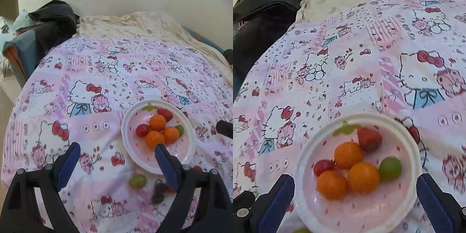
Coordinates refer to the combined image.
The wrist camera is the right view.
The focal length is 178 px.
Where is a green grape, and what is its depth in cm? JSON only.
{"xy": [390, 168], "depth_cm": 22.2}
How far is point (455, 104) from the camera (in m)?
0.223
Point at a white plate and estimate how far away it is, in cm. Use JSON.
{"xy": [408, 144], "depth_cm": 23.1}
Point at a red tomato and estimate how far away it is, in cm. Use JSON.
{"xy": [322, 166], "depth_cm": 26.0}
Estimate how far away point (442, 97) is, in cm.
23.9
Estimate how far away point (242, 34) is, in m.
0.583
